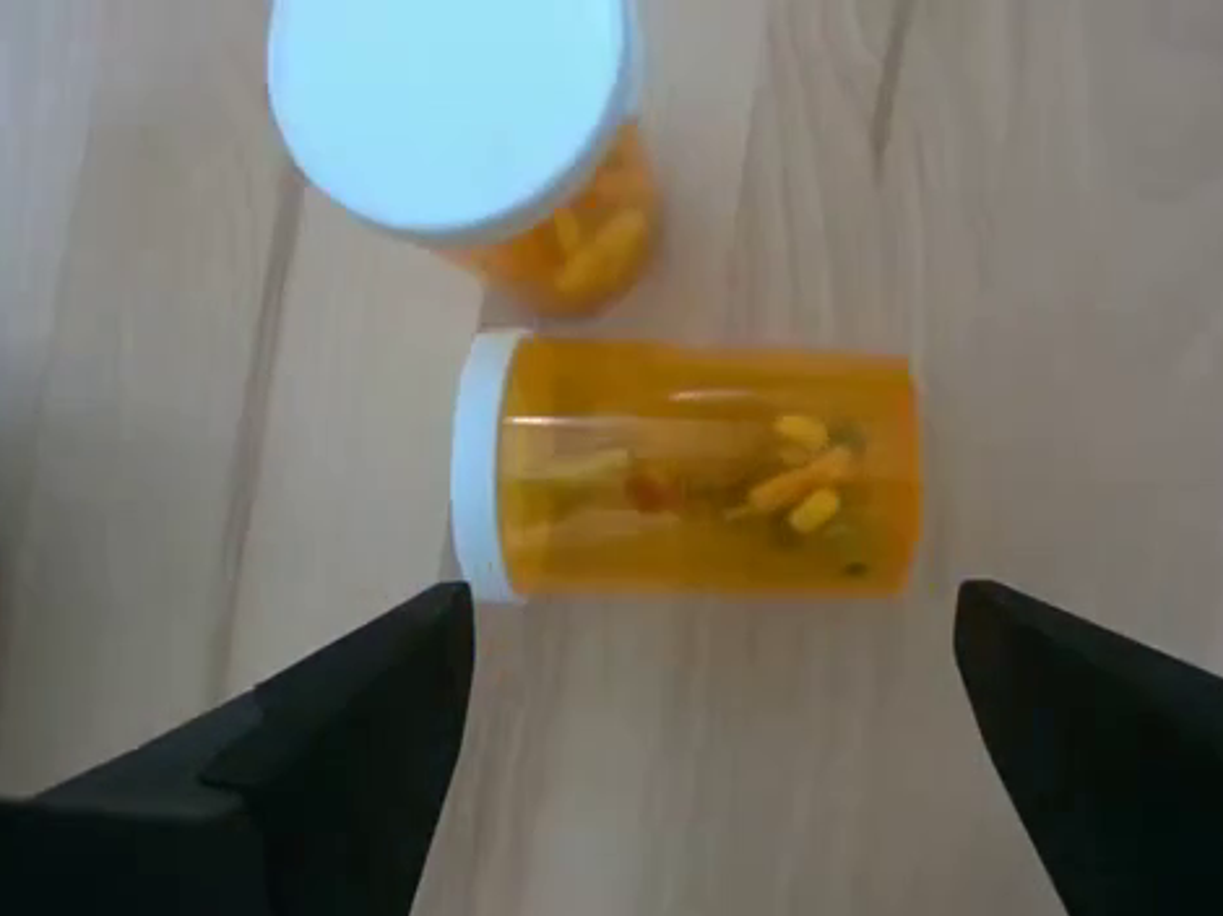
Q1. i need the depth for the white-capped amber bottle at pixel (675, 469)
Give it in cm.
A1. Approx. 12.3 centimetres

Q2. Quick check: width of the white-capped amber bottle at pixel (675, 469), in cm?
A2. Approx. 3.7 centimetres

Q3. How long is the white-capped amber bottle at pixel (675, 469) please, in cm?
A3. Approx. 6.7 centimetres

